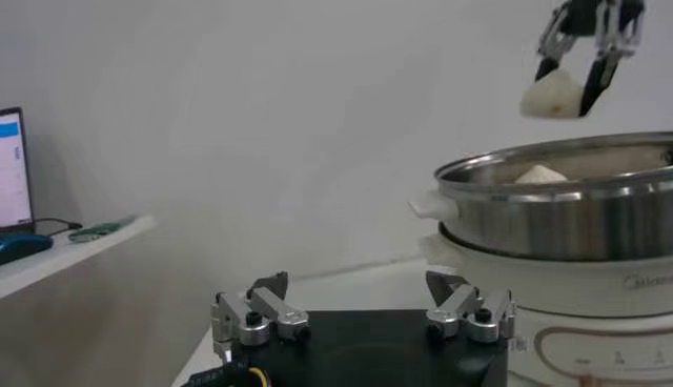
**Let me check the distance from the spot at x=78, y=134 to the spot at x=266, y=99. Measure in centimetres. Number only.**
40.4

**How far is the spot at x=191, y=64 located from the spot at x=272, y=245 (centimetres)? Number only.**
40.4

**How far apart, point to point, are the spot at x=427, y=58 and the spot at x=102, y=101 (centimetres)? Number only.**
66.5

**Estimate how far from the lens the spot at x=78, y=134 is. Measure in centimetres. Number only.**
71.4

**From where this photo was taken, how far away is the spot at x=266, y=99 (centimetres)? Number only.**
69.7

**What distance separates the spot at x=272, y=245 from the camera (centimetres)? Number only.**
74.9

